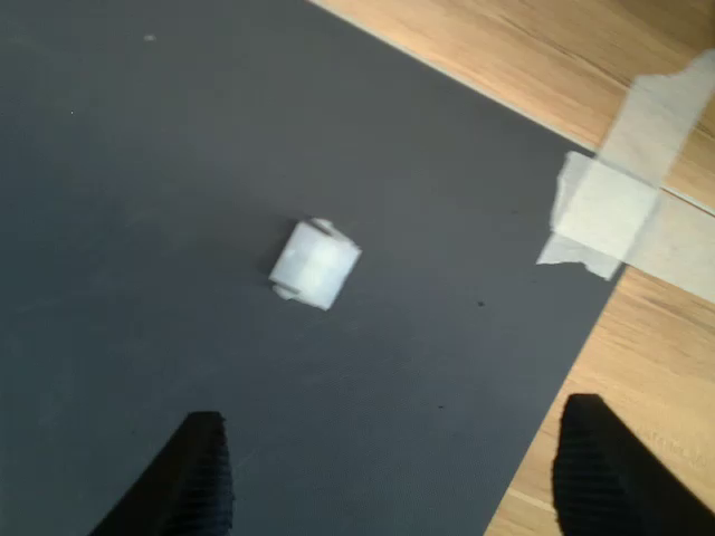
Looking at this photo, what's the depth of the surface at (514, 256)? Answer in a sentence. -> From where the picture was taken, the surface at (514, 256) is about 27 cm away.
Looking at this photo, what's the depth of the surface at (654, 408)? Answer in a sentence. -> From where the picture was taken, the surface at (654, 408) is about 29 cm away.
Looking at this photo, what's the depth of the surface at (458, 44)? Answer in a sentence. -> From where the picture was taken, the surface at (458, 44) is about 25 cm away.
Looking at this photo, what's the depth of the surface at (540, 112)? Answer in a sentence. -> From where the picture was taken, the surface at (540, 112) is about 26 cm away.
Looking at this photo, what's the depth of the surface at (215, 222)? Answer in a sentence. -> From where the picture was taken, the surface at (215, 222) is about 25 cm away.
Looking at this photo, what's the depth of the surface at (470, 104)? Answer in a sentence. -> From where the picture was taken, the surface at (470, 104) is about 26 cm away.
